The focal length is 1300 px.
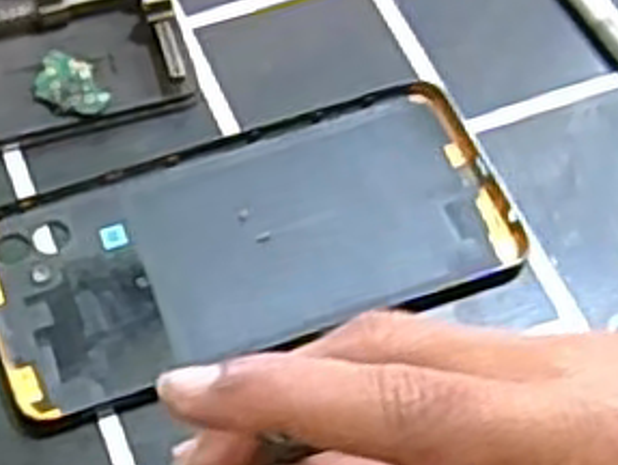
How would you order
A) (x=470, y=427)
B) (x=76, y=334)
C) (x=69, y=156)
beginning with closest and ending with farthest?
(x=470, y=427)
(x=76, y=334)
(x=69, y=156)

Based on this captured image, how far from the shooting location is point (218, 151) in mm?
421

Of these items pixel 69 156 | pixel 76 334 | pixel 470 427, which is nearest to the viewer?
pixel 470 427

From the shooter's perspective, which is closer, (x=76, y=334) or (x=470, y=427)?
(x=470, y=427)

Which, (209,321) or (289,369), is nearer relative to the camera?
(289,369)

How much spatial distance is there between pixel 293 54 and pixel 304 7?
22 millimetres

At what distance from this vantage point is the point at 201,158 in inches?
16.48

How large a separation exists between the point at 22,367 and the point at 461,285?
13.6 centimetres

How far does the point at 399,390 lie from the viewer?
0.787ft

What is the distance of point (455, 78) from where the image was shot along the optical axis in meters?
0.439

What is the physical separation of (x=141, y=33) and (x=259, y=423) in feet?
0.747

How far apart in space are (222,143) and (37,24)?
75mm

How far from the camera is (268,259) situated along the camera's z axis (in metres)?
0.401

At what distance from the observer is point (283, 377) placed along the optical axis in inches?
9.43

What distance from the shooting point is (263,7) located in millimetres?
457

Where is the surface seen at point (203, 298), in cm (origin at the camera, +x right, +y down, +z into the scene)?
(-3.2, 2.0, 39.2)

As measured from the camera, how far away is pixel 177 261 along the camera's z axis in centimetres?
39.8

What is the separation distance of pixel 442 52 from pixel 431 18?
0.016 meters

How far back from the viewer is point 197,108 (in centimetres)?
43.2

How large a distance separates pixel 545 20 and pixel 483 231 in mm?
90

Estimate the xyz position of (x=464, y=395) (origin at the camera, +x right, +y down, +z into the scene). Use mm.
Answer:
(28, 30, 241)

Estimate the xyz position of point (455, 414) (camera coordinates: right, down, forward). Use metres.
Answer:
(0.026, 0.033, 0.239)
